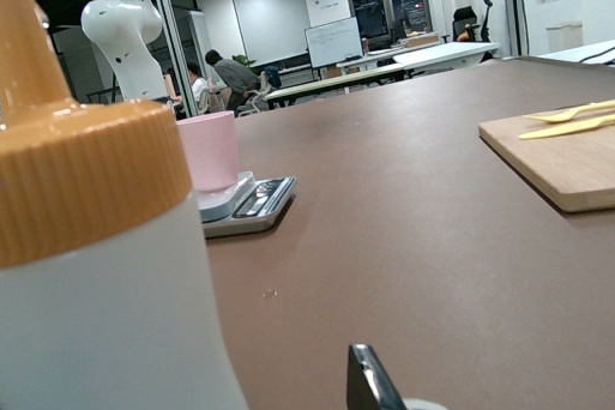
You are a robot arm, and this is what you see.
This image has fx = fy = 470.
1. If the camera faces along -z, as in OpenGL, which would have the larger z coordinate, the pink cup or the bottle @ <58, 223>?
the bottle
2. If the camera were focused on the bottle @ <58, 223>, would switching to the pink cup mean focusing nearer?
no
3. If the photo were rotated 180 degrees, which side would the pink cup end up on, left or right?
right
